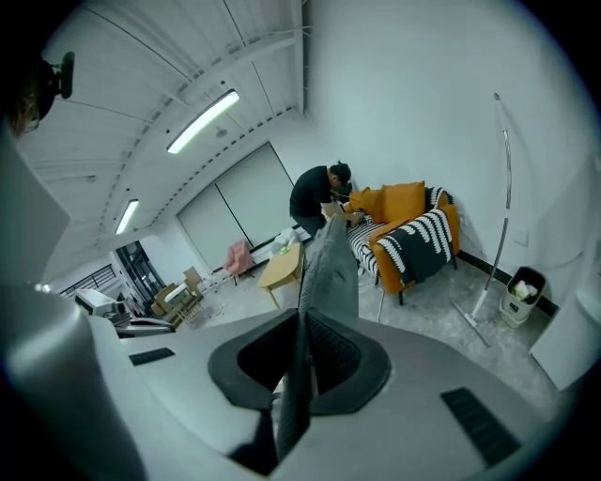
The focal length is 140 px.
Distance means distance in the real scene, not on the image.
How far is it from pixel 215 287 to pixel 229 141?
3832 mm

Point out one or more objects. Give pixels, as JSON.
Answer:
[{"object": "bag", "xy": [329, 273]}]

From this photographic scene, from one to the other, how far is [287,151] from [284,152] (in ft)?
0.286

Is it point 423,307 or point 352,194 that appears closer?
point 423,307

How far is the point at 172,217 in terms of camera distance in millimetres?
3363

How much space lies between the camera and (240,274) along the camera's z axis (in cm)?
370.1

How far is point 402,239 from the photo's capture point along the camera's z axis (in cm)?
71.4

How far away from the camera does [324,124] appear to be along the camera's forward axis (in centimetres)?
210.0

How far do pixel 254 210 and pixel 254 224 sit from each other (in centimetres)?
36.8

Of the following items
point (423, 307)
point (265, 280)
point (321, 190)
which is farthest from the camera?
point (265, 280)

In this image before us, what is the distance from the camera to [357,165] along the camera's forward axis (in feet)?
6.367

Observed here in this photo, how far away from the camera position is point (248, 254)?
3399 millimetres

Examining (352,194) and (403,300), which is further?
(352,194)

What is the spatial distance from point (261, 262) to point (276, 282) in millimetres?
2543

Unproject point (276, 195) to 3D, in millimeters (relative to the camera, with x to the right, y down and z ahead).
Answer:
(-598, -1110, 3356)

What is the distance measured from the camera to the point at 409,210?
35.35 inches

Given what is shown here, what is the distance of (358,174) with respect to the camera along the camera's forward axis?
6.777ft

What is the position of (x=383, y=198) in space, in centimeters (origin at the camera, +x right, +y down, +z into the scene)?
(80.7, -41.5, 124.0)
